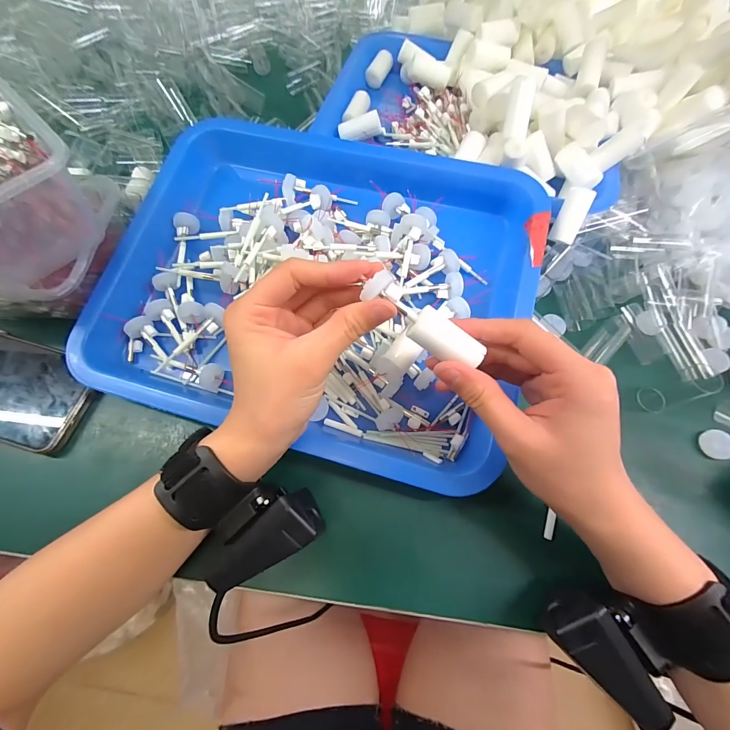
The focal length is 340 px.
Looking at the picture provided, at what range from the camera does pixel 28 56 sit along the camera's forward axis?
0.385 metres

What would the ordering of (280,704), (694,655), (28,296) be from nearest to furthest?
(694,655)
(28,296)
(280,704)

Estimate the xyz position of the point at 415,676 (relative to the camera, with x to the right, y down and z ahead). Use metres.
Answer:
(0.058, 0.358, 0.394)

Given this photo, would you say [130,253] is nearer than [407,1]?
Yes

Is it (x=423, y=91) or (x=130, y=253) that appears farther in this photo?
(x=423, y=91)

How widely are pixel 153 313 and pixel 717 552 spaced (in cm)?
46.0

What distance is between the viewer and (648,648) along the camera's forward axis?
0.584ft

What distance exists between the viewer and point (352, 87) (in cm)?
37.5

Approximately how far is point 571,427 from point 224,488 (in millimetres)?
182

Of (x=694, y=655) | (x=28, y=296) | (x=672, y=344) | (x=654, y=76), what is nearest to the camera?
(x=694, y=655)

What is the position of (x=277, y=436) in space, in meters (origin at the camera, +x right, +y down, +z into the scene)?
(-0.048, 0.039, 0.190)

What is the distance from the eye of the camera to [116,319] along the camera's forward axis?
27.8cm

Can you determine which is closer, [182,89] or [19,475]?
[19,475]

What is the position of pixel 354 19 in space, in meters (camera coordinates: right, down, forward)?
(-0.014, -0.446, 0.444)

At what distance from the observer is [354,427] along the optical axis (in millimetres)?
260

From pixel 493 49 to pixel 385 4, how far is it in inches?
7.87

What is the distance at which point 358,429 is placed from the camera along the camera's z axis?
25.6 centimetres

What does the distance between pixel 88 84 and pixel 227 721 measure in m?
0.736

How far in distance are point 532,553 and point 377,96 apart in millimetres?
476

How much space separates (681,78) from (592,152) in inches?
4.67

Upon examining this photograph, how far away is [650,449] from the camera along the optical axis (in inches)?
10.27

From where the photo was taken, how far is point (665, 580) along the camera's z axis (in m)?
0.169

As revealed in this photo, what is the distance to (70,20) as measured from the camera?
400 millimetres
